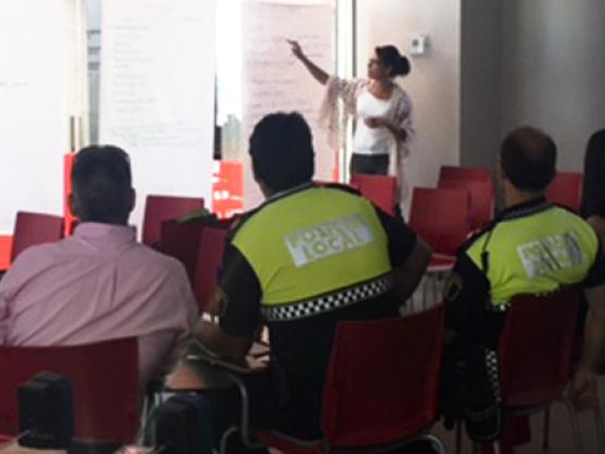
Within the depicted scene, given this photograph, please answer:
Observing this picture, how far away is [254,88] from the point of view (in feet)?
27.0

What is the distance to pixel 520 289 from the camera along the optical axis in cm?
364

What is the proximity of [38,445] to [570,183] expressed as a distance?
5.67m

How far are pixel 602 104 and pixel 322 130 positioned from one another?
212 cm

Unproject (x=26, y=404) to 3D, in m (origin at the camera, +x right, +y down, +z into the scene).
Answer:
(-0.49, 0.32, 2.02)

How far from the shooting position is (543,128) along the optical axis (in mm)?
8551

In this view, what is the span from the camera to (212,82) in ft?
25.8

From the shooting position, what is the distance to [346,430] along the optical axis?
3.14 metres

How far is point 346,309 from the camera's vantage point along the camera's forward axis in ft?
10.6

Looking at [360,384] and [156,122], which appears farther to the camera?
[156,122]

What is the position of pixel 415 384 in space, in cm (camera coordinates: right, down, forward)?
(32, 45, 325)

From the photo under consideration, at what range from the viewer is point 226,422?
3.40 meters

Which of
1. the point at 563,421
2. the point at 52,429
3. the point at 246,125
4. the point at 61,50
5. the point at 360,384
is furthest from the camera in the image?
the point at 246,125

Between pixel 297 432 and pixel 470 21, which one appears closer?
pixel 297 432

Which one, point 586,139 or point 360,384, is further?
point 586,139

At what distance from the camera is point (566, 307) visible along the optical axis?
11.8 feet

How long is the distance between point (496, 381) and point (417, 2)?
544cm

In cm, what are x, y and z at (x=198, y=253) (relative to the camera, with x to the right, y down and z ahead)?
(-44, 11, 476)

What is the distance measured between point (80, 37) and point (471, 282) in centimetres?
408

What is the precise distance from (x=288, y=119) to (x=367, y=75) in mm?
5413

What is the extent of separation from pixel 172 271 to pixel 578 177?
180 inches

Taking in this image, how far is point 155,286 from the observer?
3.18 metres

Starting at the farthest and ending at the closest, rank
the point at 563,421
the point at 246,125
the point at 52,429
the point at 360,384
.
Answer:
the point at 246,125, the point at 563,421, the point at 360,384, the point at 52,429
